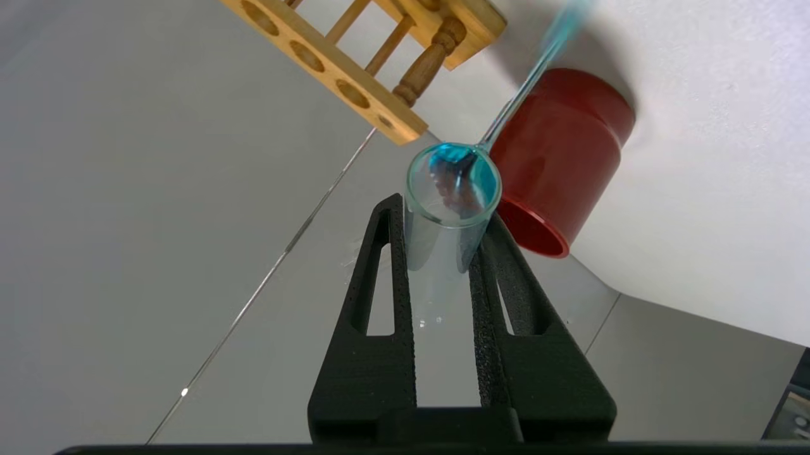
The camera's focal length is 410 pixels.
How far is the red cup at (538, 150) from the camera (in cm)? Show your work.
Real span ≈ 6.6 cm
Edges: (503, 130), (605, 187)
Span in the image = √((605 − 503)² + (187 − 130)²) = 117 px
Distance = focal length × real span ÷ span in the image = 410 × 6.6 ÷ 117 = 23.1 cm
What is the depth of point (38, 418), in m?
0.379
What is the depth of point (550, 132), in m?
0.222
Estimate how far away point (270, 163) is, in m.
0.409
